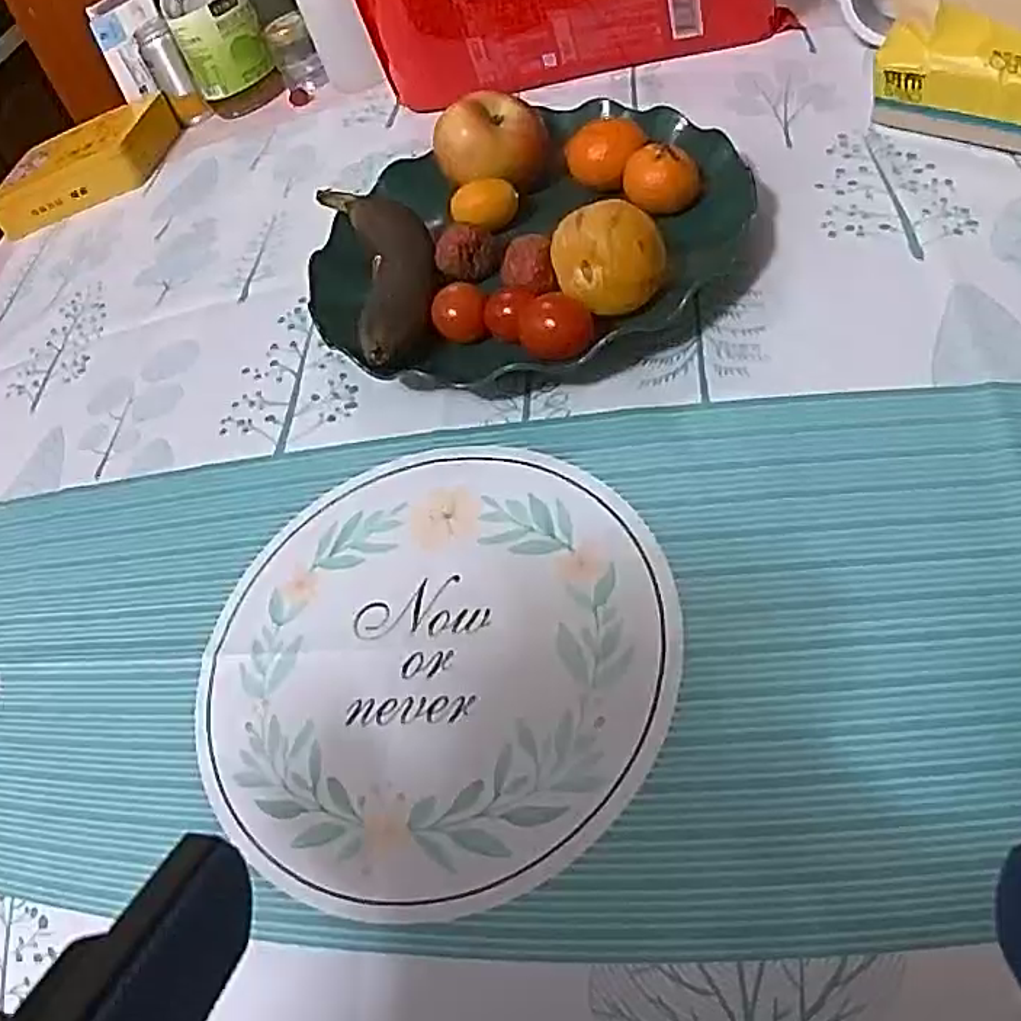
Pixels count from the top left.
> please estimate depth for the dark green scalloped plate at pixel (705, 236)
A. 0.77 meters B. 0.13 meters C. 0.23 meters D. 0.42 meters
D
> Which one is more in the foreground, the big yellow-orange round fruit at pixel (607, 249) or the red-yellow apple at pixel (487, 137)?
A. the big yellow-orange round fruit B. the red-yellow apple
A
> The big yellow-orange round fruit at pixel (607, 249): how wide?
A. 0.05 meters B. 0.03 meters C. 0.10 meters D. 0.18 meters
A
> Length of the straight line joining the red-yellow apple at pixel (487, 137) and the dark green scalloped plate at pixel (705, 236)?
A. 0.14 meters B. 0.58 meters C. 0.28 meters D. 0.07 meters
A
